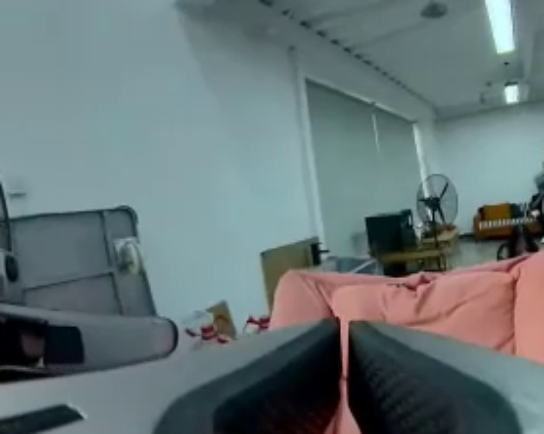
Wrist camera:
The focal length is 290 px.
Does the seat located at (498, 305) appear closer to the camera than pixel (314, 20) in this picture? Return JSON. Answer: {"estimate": true}
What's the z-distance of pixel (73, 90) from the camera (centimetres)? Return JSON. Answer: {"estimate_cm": 146.1}
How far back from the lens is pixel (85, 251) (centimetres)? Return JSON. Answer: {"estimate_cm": 134.4}
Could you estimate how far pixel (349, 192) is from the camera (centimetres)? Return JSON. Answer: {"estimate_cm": 354.6}
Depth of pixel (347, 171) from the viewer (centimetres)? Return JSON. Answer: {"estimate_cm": 353.4}
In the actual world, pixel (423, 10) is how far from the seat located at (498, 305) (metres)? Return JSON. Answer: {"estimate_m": 2.311}
